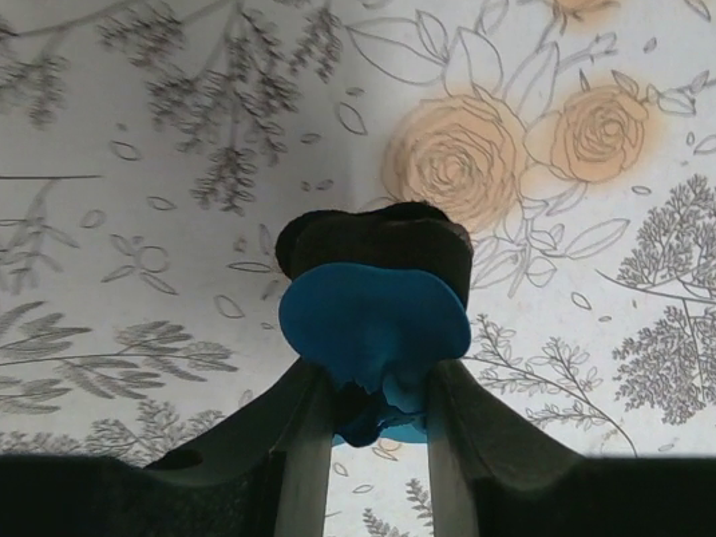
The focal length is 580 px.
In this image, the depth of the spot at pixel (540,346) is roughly 17.7 centimeters.
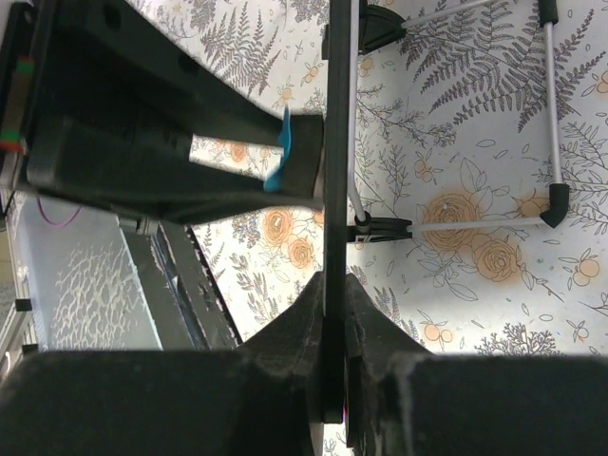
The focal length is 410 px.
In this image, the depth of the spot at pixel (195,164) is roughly 17.4 centimeters.
